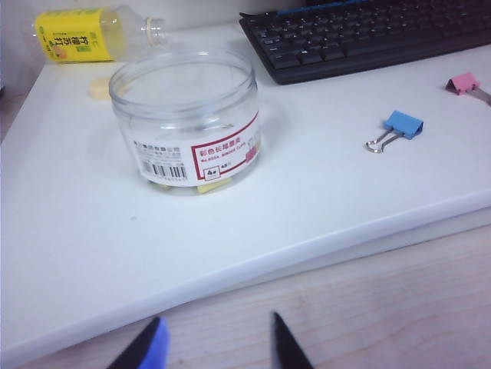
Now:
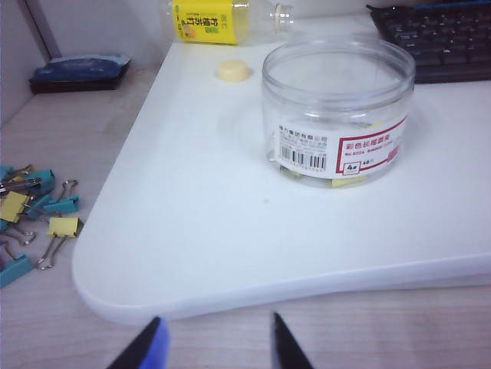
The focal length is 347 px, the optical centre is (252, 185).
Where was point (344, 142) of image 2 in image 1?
[197, 150]
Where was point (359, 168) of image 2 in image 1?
[219, 172]
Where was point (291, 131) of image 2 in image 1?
[144, 145]
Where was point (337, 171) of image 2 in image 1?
[199, 178]
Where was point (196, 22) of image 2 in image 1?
[64, 42]
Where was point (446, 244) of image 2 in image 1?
[299, 231]
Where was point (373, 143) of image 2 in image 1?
[225, 147]
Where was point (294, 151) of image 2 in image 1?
[153, 164]
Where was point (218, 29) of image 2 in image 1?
[89, 47]
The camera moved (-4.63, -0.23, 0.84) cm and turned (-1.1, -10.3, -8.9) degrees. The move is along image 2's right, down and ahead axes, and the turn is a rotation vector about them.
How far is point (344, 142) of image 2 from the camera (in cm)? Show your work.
Match in image 1: (197, 150)
Lens distortion: small
Without the rotation = (197, 150) rotated by (1.1, 10.3, 8.9) degrees = (266, 140)
Parallax in x = 266 − 344 = -78 px
Pixels from centre = 266 − 252 = 14 px
Depth = (focal length × move right − pixels from centre × move ahead) ÷ parallax = (347 × (-4.63) − 14 × 0.84) ÷ (-78) = (-1606.61 − 11.76) ÷ (-78) = -1618.37 ÷ (-78) = 20.7 cm
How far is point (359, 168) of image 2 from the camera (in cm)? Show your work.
Match in image 1: (219, 172)
Lens distortion: small
Without the rotation = (219, 172) rotated by (1.1, 10.3, 8.9) degrees = (284, 165)
Parallax in x = 284 − 359 = -75 px
Pixels from centre = 284 − 252 = 32 px
Depth = (focal length × move right − pixels from centre × move ahead) ÷ parallax = (347 × (-4.63) − 32 × 0.84) ÷ (-75) = (-1606.61 − 26.88) ÷ (-75) = -1633.49 ÷ (-75) = 21.8 cm
